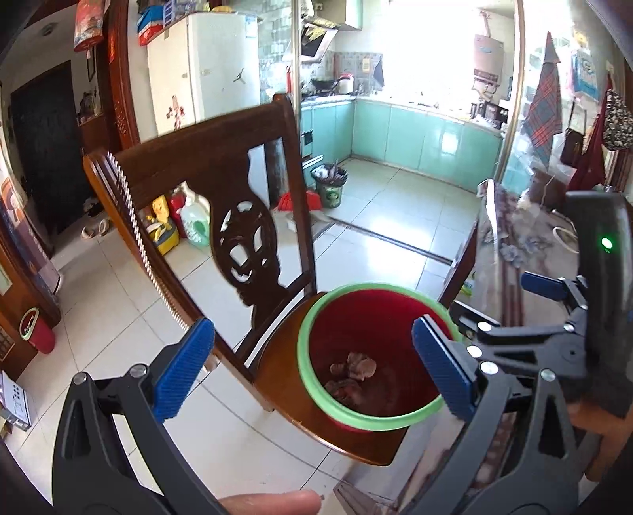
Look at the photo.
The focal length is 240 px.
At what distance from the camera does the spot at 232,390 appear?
84.4 cm
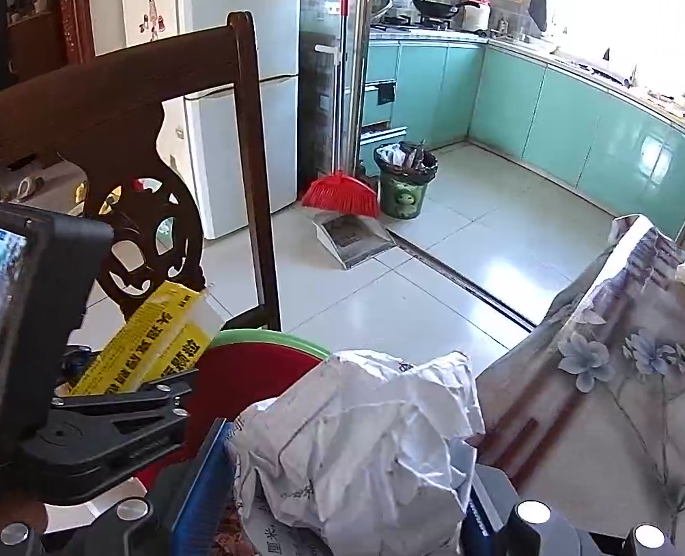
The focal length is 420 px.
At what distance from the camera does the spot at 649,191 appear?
193.6 cm
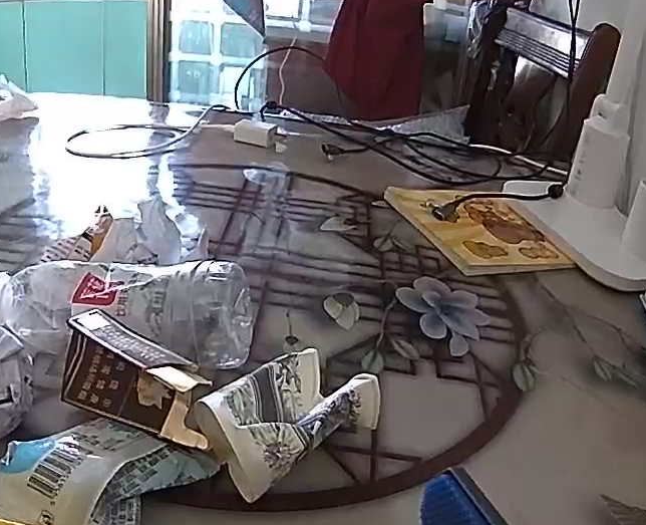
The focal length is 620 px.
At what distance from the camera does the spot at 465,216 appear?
59.4 cm
